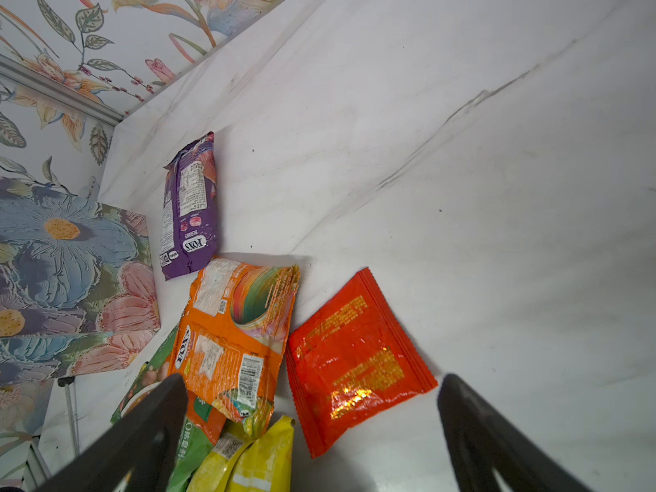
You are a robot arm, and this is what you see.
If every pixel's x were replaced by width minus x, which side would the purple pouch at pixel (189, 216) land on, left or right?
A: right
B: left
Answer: A
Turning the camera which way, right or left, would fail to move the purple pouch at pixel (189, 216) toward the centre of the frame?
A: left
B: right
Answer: B
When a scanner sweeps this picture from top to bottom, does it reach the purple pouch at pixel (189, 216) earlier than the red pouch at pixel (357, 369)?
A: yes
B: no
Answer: A
